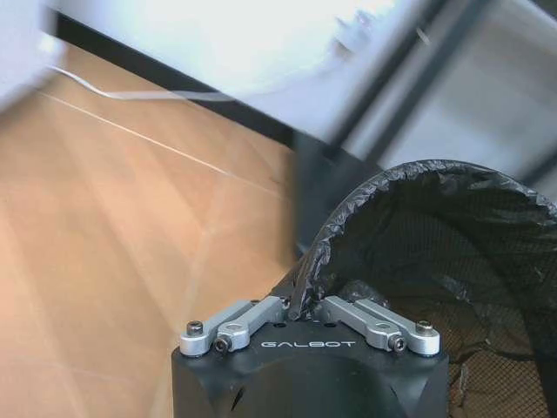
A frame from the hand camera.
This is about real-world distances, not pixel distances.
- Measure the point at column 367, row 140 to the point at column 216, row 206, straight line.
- 49.6cm.
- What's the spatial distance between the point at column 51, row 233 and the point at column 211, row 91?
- 54.5cm.
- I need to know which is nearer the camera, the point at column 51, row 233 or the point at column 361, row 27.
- The point at column 51, row 233.
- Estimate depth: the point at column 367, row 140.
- 96.3cm.
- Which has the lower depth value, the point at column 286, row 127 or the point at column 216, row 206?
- The point at column 216, row 206.
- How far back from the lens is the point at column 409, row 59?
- 69.4cm.
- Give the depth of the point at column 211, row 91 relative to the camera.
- 89.2cm.
